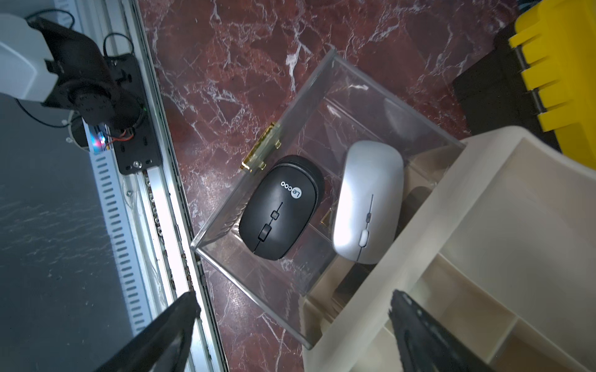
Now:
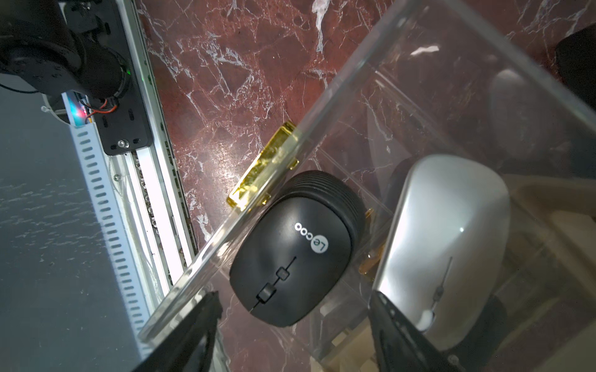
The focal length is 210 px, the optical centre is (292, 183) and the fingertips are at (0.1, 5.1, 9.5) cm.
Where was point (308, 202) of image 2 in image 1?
[288, 169]
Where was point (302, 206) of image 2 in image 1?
[284, 171]
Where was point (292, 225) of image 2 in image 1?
[279, 183]
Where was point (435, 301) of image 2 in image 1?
[367, 223]
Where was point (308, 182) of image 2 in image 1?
[287, 159]
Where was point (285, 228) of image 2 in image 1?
[274, 185]
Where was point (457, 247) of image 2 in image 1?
[375, 188]
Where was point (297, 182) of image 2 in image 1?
[281, 160]
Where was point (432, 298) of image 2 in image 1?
[365, 220]
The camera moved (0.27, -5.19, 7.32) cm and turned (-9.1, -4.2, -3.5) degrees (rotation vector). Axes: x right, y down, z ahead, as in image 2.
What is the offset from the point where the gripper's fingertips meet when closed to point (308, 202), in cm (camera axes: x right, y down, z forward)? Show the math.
Same point in image 1: (288, 169)
Lens distortion: small
Without the rotation = (288, 169) rotated by (9.1, 4.2, 3.5) degrees = (305, 135)
Disparity in y = 135 - 202 = -67 px
Pixels from centre = 135 - 183 = -48 px
Depth = (focal length * move down - pixels from centre * move ahead) / disparity = (210 * (-5.19) - (-48) * 7.32) / (-67) = (-1089.9 - (-351.36)) / (-67) = -738.54 / (-67) = 11.0 cm
Right of the camera = (x - centre x) * depth / focal length = (308 - 292) * 11.0 / 210 = 0.8 cm
Down from the camera = (y - centre y) * depth / focal length = (202 - 183) * 11.0 / 210 = 1.0 cm
Offset = (right, down, depth) - fingertips = (0.8, 1.0, 11.0) - (0.1, 5.1, 9.5) = (0.7, -4.1, 1.5) cm
Between the fingers? no
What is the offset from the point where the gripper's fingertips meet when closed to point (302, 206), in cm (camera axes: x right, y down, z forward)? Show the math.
Same point in image 1: (284, 171)
Lens distortion: small
Without the rotation = (284, 171) rotated by (9.1, 4.2, 3.5) degrees = (301, 137)
Disparity in y = 137 - 206 = -69 px
Pixels from centre = 137 - 183 = -46 px
Depth = (focal length * move down - pixels from centre * move ahead) / disparity = (210 * (-5.19) - (-46) * 7.32) / (-69) = (-1089.9 - (-336.72)) / (-69) = -753.18 / (-69) = 10.9 cm
Right of the camera = (x - centre x) * depth / focal length = (302 - 292) * 10.9 / 210 = 0.5 cm
Down from the camera = (y - centre y) * depth / focal length = (206 - 183) * 10.9 / 210 = 1.2 cm
Offset = (right, down, depth) - fingertips = (0.5, 1.2, 10.9) - (0.1, 5.1, 9.5) = (0.4, -3.9, 1.4) cm
Between the fingers? no
